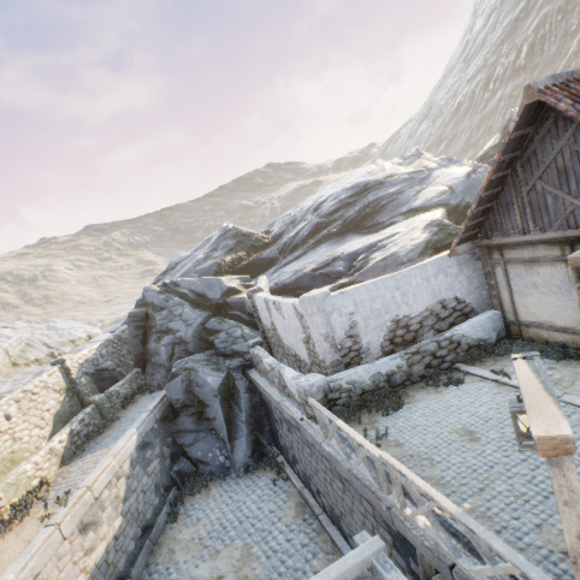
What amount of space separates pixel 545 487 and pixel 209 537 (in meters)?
10.2

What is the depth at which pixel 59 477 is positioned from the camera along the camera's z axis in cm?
1234

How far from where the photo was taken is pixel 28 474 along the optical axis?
11.8 m

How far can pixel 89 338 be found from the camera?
78.1 feet

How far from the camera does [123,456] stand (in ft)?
41.4

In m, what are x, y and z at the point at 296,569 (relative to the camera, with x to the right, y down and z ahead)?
(0.17, 7.40, 9.83)

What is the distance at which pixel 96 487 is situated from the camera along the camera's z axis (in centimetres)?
1104

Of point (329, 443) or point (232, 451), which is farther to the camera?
point (232, 451)

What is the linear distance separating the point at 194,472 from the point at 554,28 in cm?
10558

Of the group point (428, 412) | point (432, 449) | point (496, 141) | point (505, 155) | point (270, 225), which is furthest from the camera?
point (270, 225)

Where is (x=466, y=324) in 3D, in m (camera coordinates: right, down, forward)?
(4.91, 0.98, 10.85)

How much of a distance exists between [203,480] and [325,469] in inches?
284

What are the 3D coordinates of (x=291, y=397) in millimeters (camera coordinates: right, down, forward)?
(48, 3415, 12003)

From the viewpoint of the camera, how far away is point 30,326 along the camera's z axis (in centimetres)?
2524

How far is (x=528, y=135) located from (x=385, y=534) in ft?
28.3

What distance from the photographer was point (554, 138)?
7848 millimetres

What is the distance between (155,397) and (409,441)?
12.5 metres

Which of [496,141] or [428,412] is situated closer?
[428,412]

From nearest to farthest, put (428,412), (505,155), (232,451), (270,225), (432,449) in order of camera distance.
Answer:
(432,449), (505,155), (428,412), (232,451), (270,225)

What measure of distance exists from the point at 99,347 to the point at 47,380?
12.9 feet

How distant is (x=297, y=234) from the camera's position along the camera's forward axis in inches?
1003

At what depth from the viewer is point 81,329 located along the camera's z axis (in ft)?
82.3
